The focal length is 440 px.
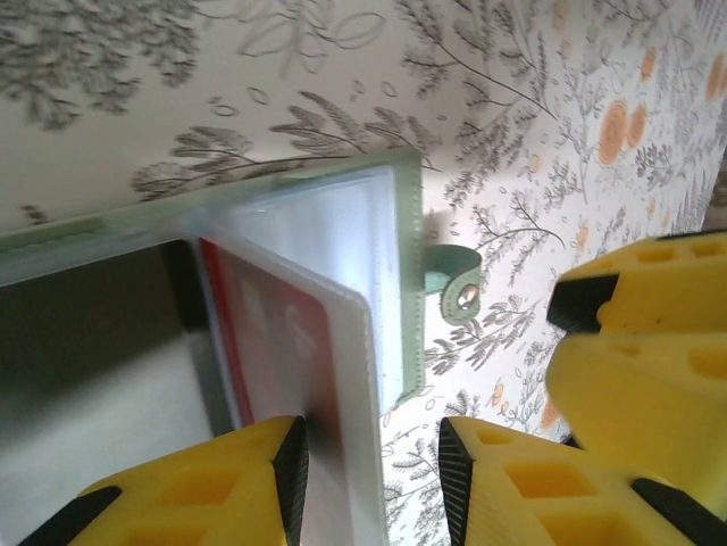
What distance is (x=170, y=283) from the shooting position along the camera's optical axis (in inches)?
4.11

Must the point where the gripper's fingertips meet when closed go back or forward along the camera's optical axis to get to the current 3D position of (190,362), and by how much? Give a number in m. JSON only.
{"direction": "forward", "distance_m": 0.019}

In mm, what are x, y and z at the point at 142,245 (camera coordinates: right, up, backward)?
(-51, 6, -99)

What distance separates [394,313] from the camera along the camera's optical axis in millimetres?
167

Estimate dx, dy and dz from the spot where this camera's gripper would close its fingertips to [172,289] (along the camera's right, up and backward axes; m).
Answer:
(-0.048, 0.031, -0.011)

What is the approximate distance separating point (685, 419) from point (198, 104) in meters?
0.118

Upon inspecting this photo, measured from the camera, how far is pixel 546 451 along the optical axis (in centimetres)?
7.2

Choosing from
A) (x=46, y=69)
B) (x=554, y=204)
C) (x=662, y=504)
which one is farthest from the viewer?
(x=554, y=204)

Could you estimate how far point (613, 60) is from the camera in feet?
0.818

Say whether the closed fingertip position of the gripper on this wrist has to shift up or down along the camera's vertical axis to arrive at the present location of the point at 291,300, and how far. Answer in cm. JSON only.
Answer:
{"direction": "up", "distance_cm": 3.0}

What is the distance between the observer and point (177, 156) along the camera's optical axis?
0.345ft

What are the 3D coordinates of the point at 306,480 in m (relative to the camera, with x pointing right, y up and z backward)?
(-0.013, -0.044, -0.095)

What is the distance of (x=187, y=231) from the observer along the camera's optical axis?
104 millimetres

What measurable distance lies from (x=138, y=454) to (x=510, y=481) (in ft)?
0.307

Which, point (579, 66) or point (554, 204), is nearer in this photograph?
point (579, 66)

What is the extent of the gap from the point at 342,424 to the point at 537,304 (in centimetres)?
22.2

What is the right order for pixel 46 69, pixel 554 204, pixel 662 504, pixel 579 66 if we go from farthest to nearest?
pixel 554 204 > pixel 579 66 > pixel 46 69 > pixel 662 504

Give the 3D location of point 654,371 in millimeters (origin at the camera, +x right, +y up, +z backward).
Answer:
(51, -17, -77)

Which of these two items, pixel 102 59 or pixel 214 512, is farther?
pixel 102 59

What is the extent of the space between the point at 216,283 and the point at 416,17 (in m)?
0.107

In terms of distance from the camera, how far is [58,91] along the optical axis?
8.7cm

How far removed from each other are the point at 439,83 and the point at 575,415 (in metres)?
0.120

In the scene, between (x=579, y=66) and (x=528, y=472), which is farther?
(x=579, y=66)

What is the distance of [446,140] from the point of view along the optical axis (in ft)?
0.558

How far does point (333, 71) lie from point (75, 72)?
66mm

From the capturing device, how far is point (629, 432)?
0.269ft

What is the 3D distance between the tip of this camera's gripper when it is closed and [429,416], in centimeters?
13.3
